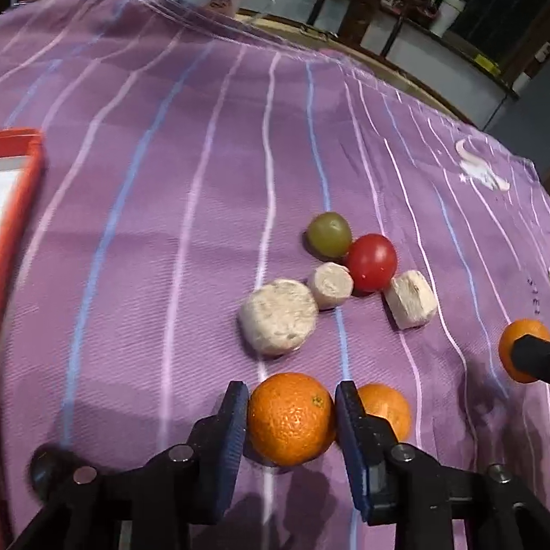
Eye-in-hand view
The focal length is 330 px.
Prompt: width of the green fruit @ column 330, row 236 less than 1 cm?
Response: no

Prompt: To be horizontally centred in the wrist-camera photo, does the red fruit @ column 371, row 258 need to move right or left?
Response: left

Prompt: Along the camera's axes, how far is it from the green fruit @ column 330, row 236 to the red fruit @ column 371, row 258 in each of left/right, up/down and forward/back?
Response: 2.2 cm to the right; 1.3 cm down; 0.5 cm back

